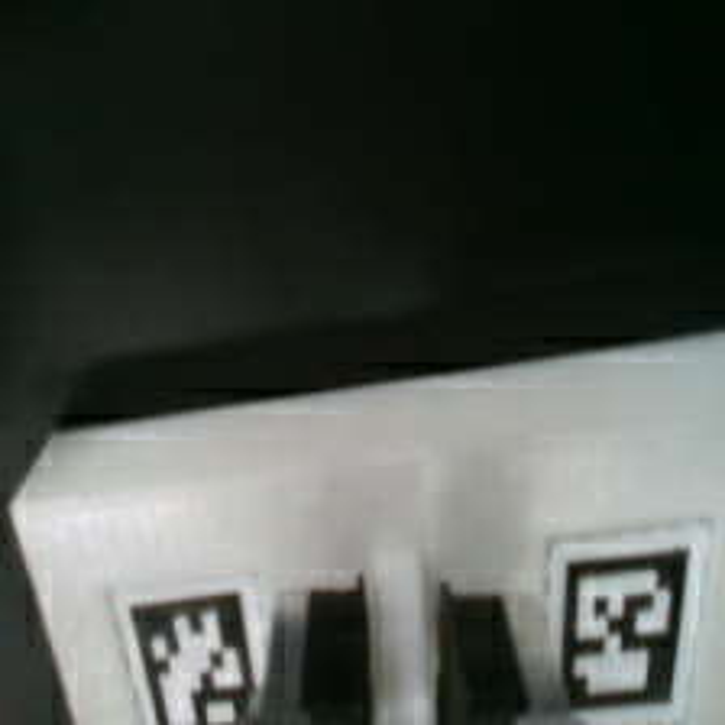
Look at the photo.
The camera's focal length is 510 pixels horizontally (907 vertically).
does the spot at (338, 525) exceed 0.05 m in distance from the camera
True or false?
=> True
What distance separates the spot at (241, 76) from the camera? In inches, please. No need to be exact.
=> I'd estimate 3 in.
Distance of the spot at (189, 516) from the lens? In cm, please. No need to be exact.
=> The camera is 8 cm from the spot at (189, 516).
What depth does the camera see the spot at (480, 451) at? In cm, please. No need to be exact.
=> That's 7 cm.
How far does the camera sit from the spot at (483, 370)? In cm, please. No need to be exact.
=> The depth is 9 cm.
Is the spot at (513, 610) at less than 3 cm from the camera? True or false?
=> False
